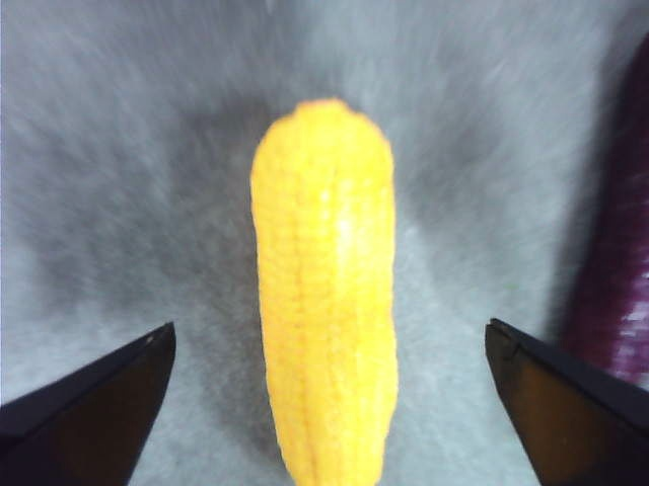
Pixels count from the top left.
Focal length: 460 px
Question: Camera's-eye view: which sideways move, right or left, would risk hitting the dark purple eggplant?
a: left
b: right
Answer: b

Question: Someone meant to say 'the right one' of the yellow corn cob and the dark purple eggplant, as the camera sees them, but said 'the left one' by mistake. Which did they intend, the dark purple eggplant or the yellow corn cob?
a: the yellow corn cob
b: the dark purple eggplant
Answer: b

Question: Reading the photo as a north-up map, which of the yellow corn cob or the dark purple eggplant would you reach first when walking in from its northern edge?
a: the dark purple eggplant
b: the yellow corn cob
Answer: b

